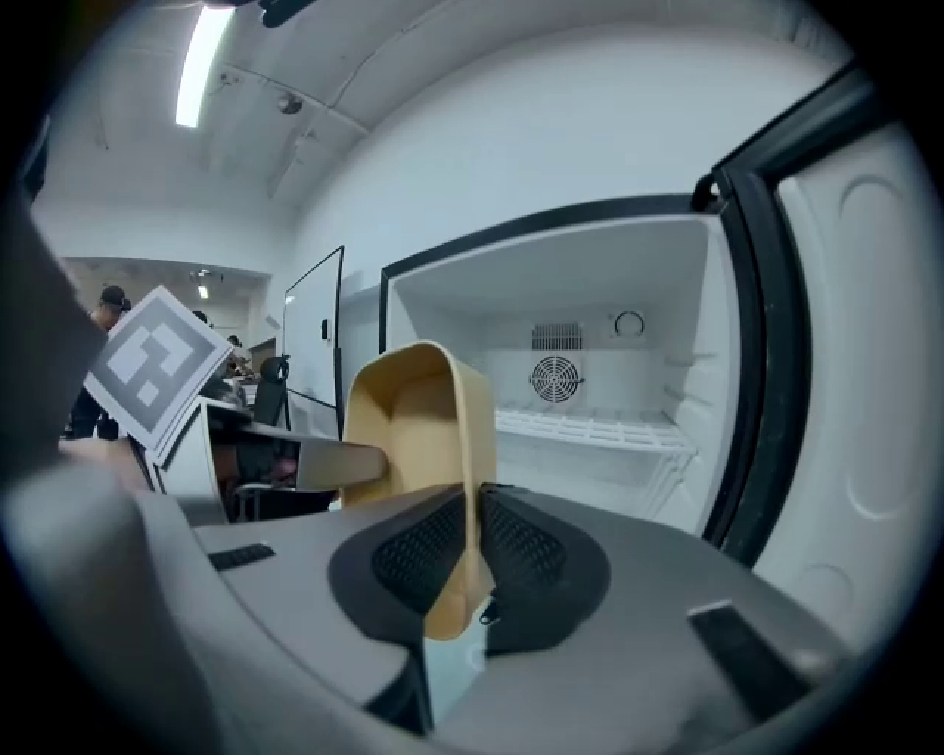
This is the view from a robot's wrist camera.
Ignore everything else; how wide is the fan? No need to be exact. 83 mm
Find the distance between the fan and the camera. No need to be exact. 374 mm
